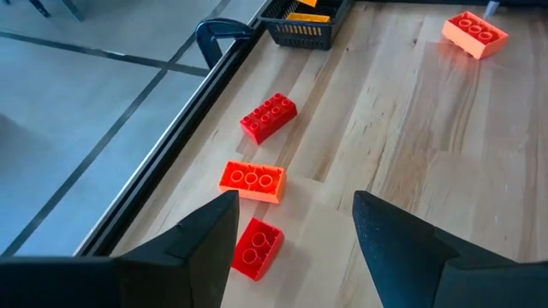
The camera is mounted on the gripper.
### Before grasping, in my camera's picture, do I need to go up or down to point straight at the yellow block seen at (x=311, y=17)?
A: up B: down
A

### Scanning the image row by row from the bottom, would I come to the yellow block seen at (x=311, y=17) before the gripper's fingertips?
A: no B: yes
A

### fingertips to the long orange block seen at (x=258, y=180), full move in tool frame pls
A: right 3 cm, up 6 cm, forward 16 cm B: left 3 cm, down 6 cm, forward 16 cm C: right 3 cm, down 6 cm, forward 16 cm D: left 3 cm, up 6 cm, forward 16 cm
B

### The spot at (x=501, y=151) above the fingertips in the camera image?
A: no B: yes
B

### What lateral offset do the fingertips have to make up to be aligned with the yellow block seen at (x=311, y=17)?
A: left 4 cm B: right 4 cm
B

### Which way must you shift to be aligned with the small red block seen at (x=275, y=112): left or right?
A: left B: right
A

